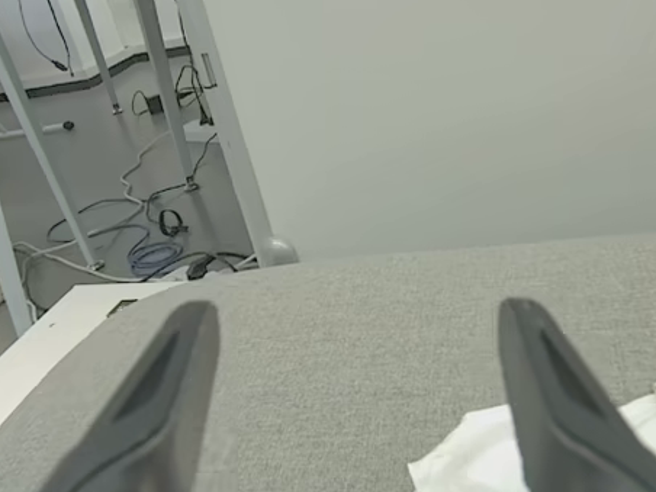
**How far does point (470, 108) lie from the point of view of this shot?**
648 mm.

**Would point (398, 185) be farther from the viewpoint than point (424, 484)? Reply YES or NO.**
YES.

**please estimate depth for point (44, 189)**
1973 mm.

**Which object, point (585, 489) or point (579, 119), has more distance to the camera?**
Point (579, 119).

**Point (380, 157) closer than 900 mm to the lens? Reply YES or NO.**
YES.

